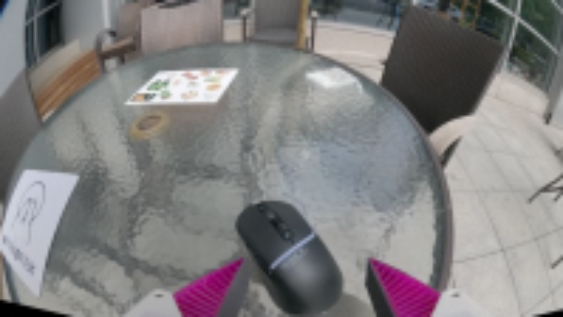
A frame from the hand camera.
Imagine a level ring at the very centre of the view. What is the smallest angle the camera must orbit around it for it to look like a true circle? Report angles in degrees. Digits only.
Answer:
47
